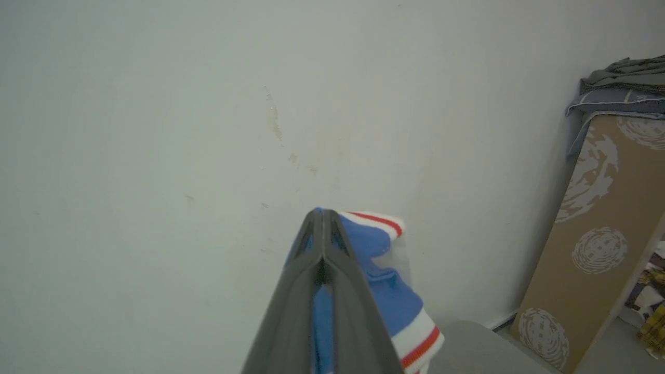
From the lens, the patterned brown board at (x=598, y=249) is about 793 mm away.
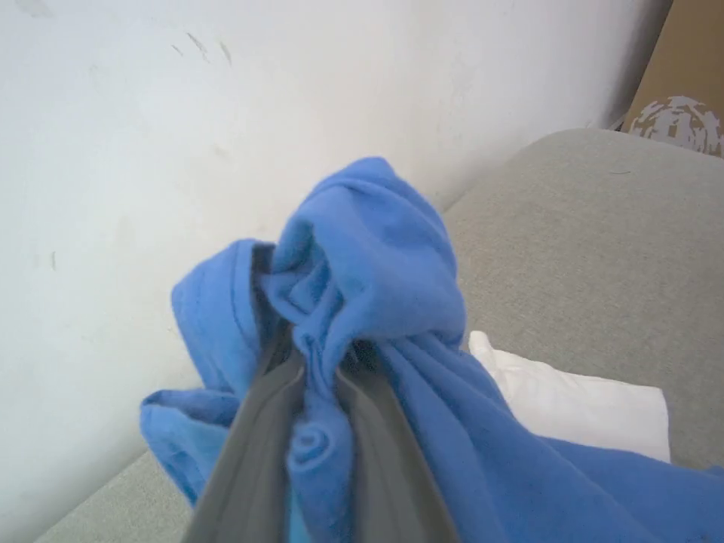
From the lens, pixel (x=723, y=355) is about 257 mm away.
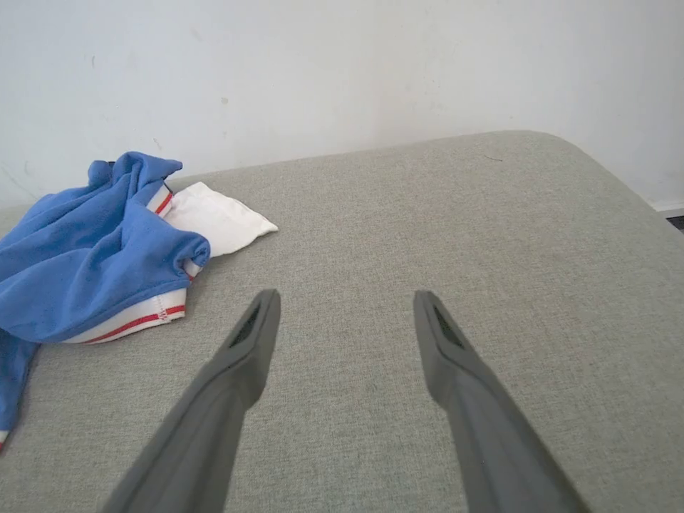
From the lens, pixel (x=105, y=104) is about 498 mm away.
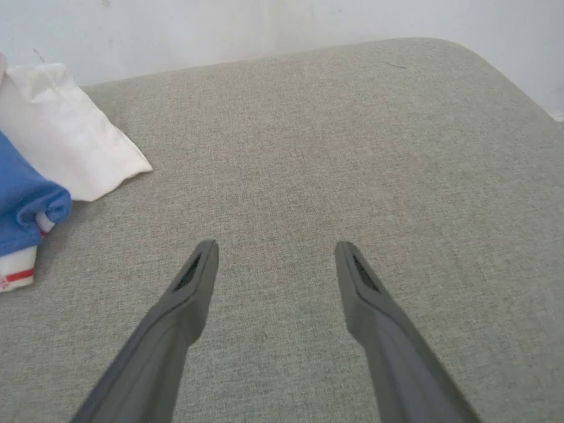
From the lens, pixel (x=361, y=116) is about 264 mm away.
